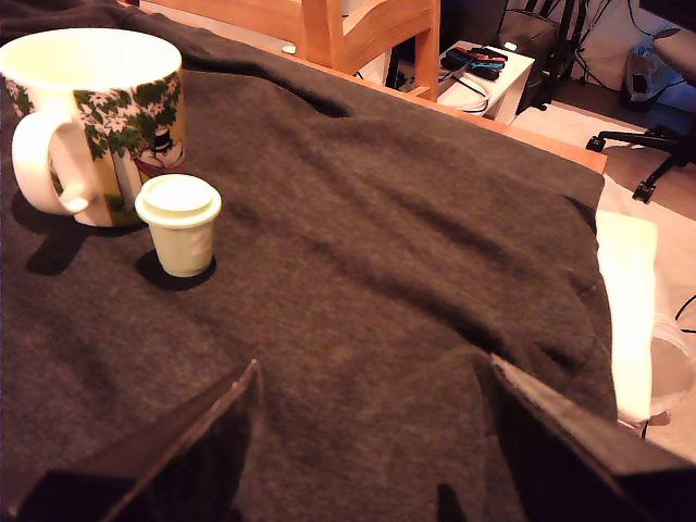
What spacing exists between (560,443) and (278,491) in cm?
11.1

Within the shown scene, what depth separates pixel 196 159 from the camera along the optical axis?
0.326 meters

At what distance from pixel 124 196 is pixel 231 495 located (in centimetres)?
19.1

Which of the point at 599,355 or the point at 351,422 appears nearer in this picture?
the point at 351,422

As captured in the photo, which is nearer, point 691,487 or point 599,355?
point 691,487

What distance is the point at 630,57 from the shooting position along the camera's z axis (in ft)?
8.047

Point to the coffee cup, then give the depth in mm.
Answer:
(100,117), 227 mm

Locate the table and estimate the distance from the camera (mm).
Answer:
[380, 250], 276 mm

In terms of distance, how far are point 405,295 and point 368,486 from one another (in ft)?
0.332

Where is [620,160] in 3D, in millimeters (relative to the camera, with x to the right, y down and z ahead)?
(1170, -431, 2126)

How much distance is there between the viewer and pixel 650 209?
72.62 inches

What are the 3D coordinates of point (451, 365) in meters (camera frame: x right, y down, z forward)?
(0.046, 0.046, 0.218)

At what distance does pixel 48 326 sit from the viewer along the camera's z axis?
0.696 ft

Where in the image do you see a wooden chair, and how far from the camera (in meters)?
(358, 27), 0.586 meters

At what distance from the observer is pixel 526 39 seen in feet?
7.380

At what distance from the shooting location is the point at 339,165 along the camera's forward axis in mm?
335

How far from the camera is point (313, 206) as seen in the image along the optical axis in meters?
0.303

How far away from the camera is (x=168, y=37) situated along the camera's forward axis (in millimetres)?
462

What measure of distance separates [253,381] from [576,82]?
310.4cm

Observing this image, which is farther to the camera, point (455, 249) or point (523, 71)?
point (523, 71)
